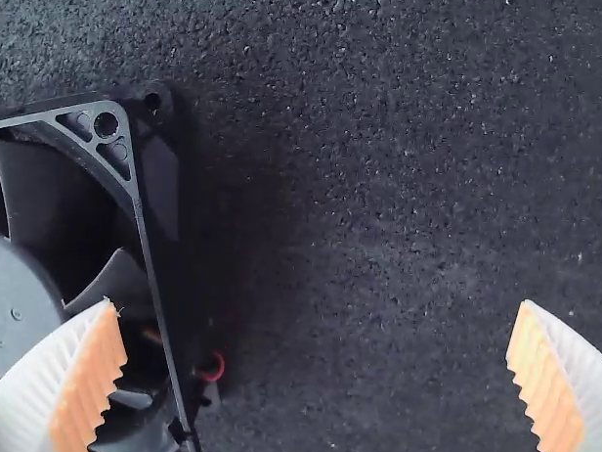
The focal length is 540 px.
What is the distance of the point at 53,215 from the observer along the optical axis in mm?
102

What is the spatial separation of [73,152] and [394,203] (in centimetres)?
7.3

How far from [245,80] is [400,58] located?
35 millimetres

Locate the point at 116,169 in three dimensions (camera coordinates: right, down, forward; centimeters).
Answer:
(-3.4, -1.0, 9.4)

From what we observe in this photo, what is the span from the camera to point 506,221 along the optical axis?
125mm

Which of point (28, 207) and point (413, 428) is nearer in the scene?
point (28, 207)

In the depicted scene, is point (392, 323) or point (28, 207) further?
point (392, 323)

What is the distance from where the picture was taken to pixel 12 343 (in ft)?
0.358

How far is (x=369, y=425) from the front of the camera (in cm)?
15.0

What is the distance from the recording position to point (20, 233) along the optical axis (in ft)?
0.333

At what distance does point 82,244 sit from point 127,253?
0.013 metres

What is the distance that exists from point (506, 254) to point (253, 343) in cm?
7.0

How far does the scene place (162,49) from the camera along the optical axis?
0.378ft

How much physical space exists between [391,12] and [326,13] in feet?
0.047

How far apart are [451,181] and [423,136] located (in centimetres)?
1.3

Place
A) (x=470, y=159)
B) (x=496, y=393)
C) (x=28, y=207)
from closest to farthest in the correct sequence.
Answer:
1. (x=28, y=207)
2. (x=470, y=159)
3. (x=496, y=393)

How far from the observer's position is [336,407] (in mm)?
148

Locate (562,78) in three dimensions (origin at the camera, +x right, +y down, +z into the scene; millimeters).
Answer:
(63, -36, 111)

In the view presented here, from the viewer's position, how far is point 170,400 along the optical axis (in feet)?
0.369

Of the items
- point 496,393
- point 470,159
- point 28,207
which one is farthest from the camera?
point 496,393

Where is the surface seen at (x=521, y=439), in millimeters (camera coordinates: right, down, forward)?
(73, 71, 152)

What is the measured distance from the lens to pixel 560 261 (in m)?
0.128

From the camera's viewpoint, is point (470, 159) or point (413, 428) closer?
point (470, 159)
